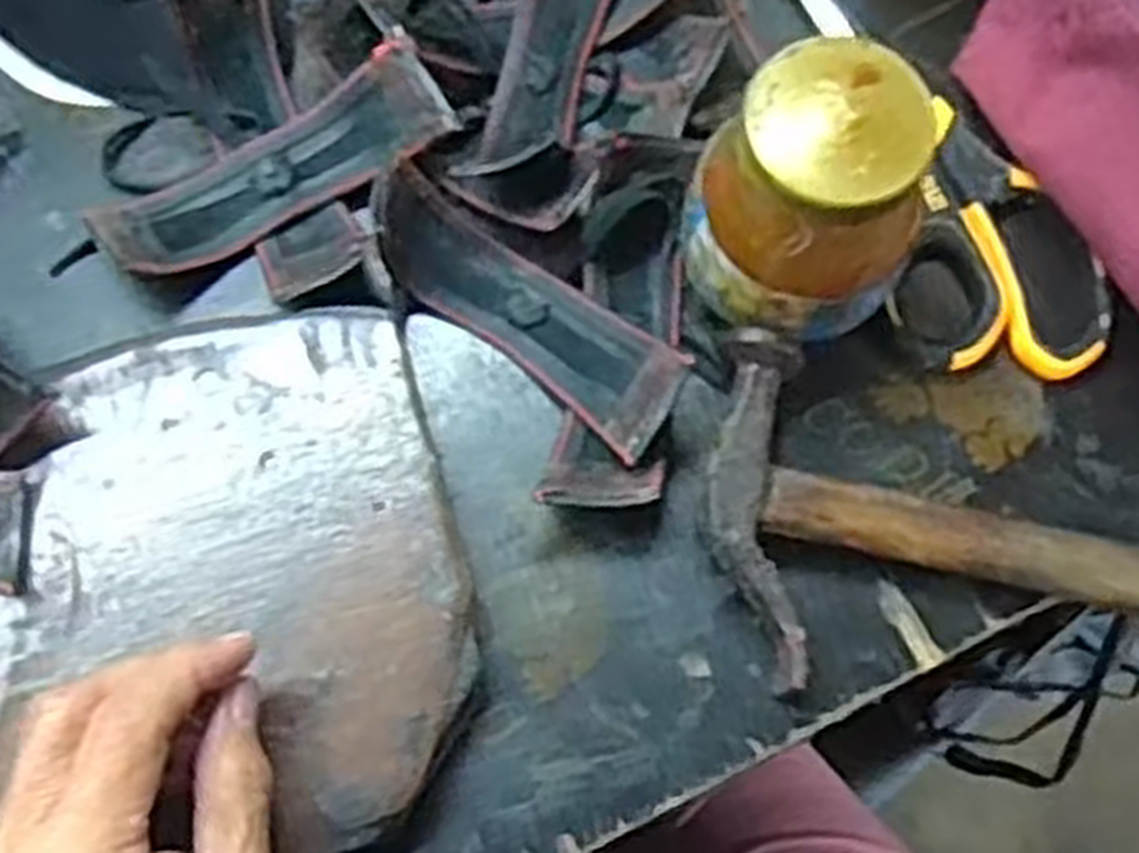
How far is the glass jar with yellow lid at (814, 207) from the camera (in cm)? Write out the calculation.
Edge pixels: (810, 36), (810, 342)
Actual size ~ 9.4 cm
Size in the image = 342 - 36 = 306 px
Focal length ~ 1320 px
Distance = focal length * actual size / size in the image = 1320 * 9.4 / 306 = 40.5 cm
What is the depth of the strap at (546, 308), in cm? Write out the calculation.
Edge pixels: (373, 192), (667, 419)
Actual size ~ 12.2 cm
Size in the image = sqrt((667 - 373)**2 + (419 - 192)**2) = 371 px
Distance = focal length * actual size / size in the image = 1320 * 12.2 / 371 = 43.4 cm
